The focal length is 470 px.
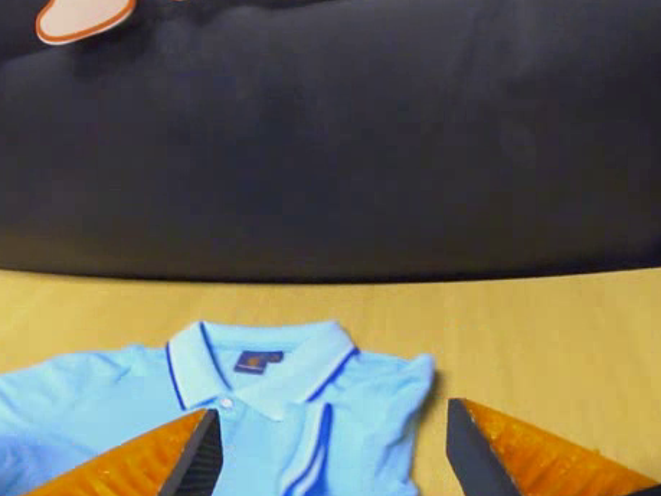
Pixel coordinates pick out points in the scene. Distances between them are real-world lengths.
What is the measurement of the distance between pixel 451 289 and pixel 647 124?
27.5 cm

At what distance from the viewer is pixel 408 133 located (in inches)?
15.14

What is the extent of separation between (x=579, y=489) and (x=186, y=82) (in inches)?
16.25

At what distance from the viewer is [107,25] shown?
334 millimetres

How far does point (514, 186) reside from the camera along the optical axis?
0.404 meters

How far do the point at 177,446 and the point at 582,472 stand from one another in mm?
109

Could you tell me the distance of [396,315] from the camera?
0.430m

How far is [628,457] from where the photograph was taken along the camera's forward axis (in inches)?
9.21

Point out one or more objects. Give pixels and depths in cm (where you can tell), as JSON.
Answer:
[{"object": "table", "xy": [602, 362], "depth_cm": 32.1}, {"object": "polo shirt", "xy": [271, 492]}]

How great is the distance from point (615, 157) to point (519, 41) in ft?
0.531

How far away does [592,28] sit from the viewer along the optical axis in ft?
1.019

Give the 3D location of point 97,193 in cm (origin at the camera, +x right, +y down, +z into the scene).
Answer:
(-25.4, -6.3, 45.3)

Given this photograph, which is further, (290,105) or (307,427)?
(290,105)

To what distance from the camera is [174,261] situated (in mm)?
501

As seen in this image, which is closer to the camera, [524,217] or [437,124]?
[437,124]

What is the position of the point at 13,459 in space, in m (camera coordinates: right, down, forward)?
(-0.259, 0.205, 0.276)

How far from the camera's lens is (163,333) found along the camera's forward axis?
1.439 feet

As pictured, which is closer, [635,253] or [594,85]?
[594,85]
